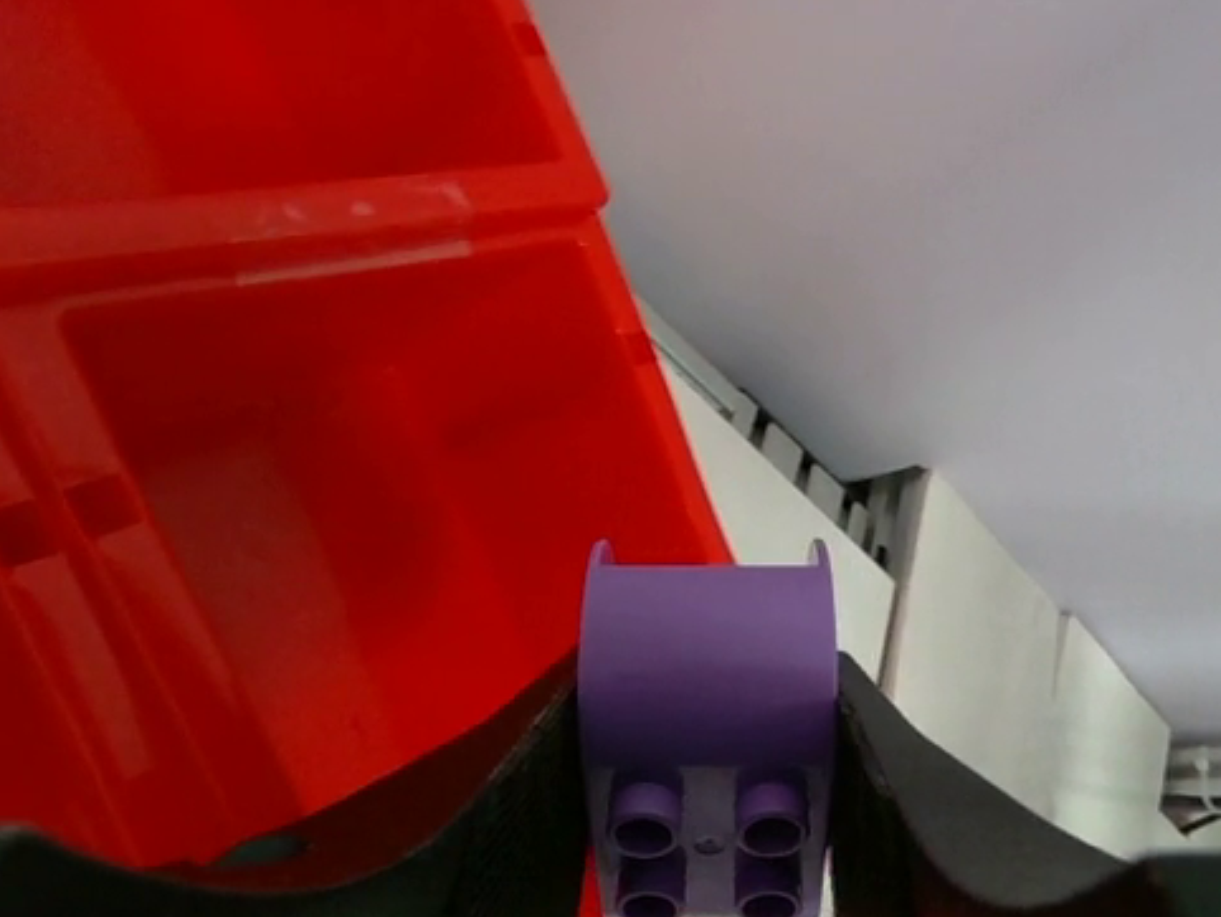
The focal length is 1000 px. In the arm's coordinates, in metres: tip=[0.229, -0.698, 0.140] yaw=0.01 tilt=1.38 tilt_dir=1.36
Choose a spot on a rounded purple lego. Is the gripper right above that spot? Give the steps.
Rounded purple lego: at (702, 740)
Going straight down, the gripper lands at: (349, 756)
Offset right in the image ≈ -0.018 m, ignoring height (the point only appears right of the landing spot because of the viewpoint)
Offset up in the image ≈ -0.017 m
Image right, in the arm's axes = (cos(yaw), sin(yaw)) = (cos(0.01), sin(0.01)) = (1.000, 0.010)
Image up, in the arm's axes = (-sin(yaw), cos(yaw)) = (-0.010, 1.000)
Move = offset right × image right + offset up × image up = -0.018 × (1.000, 0.010) + (-0.017) × (-0.010, 1.000) = (-0.018, -0.017) m
Target = tip + move = (0.229, -0.698) + (-0.018, -0.017) = (0.211, -0.715) m
Length of the move = √((-0.018)² + (-0.017)²) = 0.025 m
Lined up (within 0.02 m)? 0.025 ≥ 0.02, so no
